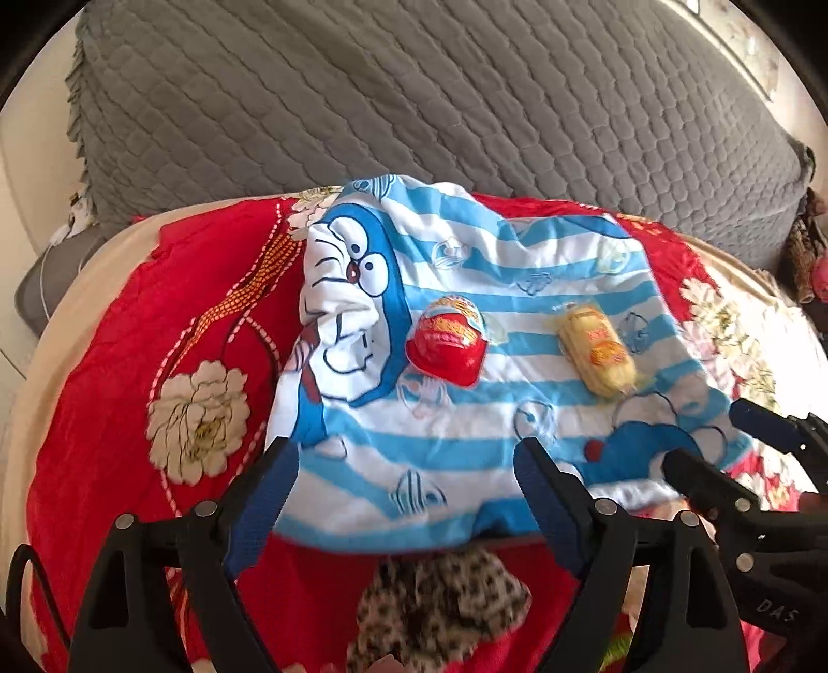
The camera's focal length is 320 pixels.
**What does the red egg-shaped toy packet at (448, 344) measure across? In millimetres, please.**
48 mm

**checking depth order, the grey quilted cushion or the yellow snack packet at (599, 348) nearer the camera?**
the yellow snack packet

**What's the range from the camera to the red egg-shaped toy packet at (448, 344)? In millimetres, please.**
191 mm

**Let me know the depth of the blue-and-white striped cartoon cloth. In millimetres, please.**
197 mm

